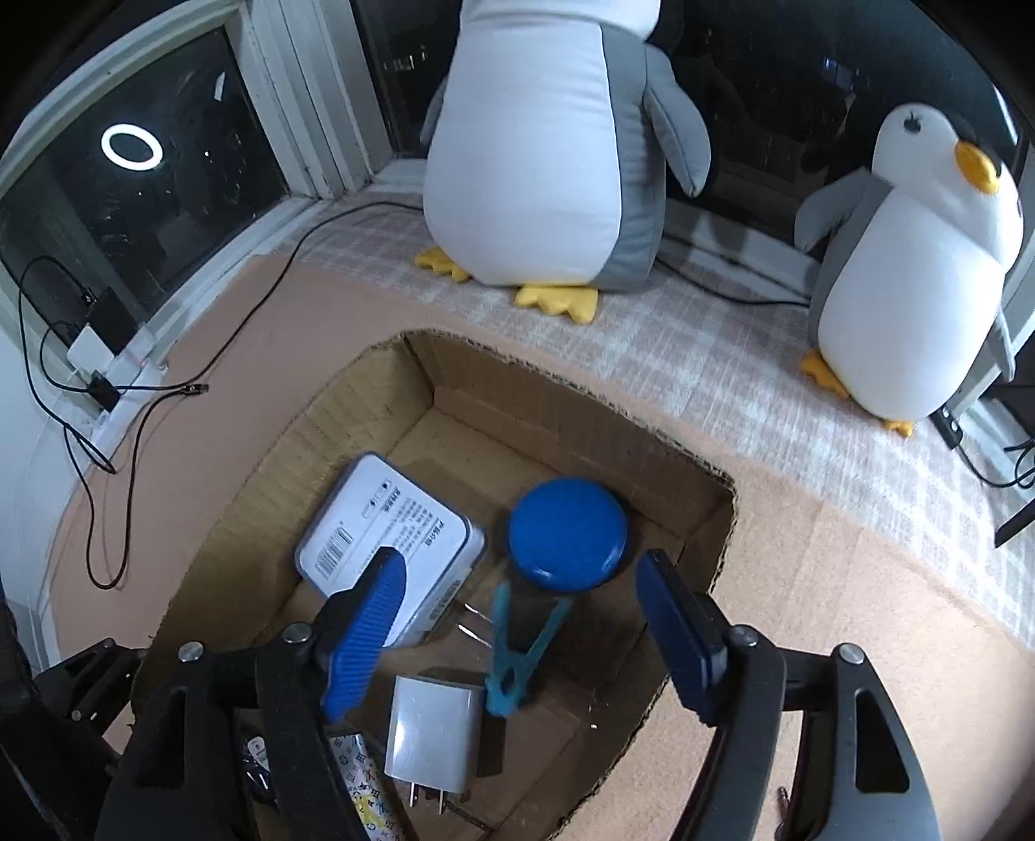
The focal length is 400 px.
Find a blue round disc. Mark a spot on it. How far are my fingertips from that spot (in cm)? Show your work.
Where the fingertips would meet: pixel (523, 559), depth ≈ 12.9 cm
Blue round disc: pixel (569, 530), depth ≈ 16.4 cm
Ahead = object depth − fingertip depth = 16.4 − 12.9 = 3.5 cm
Right of the fingertips ≈ 2.0 cm
Down from the fingertips ≈ -0.3 cm
Straight-line distance = √(ahead² + right² + down²) = √(3.5² + 2.0² + (-0.3)²) = 4.0 cm
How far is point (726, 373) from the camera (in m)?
0.22
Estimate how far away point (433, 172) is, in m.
0.23
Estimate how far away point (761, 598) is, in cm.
15.8
